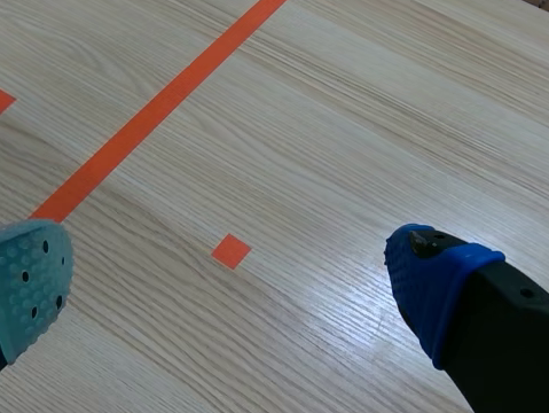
How far from the camera would you say the surface at (26, 314) is in cm? No need to be exact. Format: JSON
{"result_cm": 10}

The surface at (269, 343) is how far from the surface at (318, 368) in cm? No need to be exact. Format: JSON
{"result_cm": 3}

How far is the surface at (26, 314) from the surface at (397, 382) in cm? No need to be exact. Format: JSON
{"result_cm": 23}

What's the distance between the surface at (15, 207) and the surface at (14, 22) in cm? No need to be exact. Format: JSON
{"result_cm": 19}

How much distance separates the camera from the surface at (15, 207) in cm? No need to be exact. Format: JSON
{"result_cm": 30}

What is the depth value of the surface at (14, 22) in cm? No need to be exact. Format: JSON
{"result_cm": 39}

